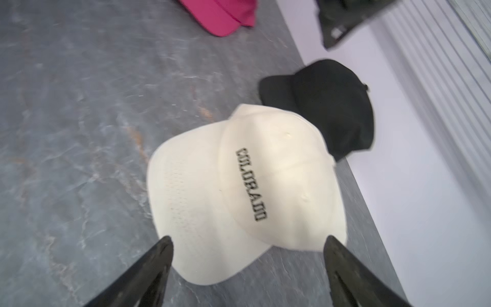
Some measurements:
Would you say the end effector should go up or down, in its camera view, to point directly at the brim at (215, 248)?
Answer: Down.
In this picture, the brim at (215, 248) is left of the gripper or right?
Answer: Left.
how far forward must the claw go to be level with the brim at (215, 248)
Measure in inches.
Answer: 2.8 inches.
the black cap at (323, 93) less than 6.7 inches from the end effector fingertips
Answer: No.
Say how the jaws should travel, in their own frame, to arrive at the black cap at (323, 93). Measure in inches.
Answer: Right by 5.5 inches, up by 1.3 inches and forward by 10.6 inches.
